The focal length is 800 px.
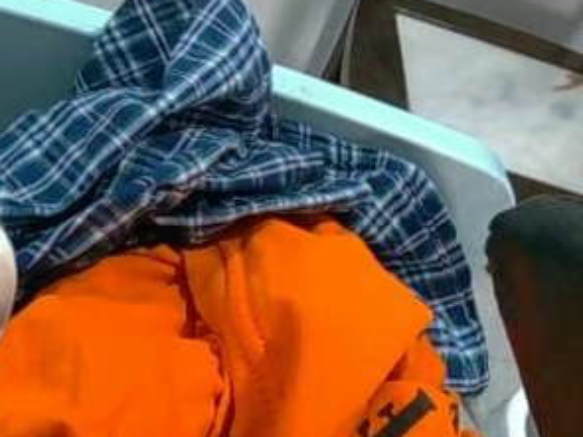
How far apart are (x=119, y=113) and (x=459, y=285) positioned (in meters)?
0.183

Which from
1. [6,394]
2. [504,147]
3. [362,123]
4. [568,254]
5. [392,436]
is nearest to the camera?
[568,254]

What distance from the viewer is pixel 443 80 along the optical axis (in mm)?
894

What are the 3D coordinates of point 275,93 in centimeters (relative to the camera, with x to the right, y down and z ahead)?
(-0.8, -5.8, 36.9)

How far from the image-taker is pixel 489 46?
0.988m

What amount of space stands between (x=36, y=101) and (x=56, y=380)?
0.196 meters

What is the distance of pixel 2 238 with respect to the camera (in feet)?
0.774

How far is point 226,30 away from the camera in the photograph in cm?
31.4

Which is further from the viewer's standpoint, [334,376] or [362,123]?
[362,123]

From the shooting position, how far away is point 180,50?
0.299 meters

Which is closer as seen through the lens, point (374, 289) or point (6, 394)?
point (6, 394)

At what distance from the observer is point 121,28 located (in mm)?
336

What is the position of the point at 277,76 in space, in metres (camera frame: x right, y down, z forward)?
(-0.007, -0.068, 0.379)

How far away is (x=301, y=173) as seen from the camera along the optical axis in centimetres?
32.1

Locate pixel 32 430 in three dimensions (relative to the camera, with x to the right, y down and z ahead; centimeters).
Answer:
(-6.6, 5.4, 19.6)

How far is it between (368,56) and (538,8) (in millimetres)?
373

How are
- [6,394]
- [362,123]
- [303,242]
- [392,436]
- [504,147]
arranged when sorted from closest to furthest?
[6,394], [392,436], [303,242], [362,123], [504,147]

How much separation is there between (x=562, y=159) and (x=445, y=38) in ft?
0.671

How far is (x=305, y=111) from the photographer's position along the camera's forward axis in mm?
375

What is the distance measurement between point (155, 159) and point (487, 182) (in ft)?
0.616

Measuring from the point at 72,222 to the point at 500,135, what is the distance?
67.9cm

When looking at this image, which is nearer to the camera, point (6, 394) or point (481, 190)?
point (6, 394)

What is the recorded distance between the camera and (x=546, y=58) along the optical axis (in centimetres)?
101.7
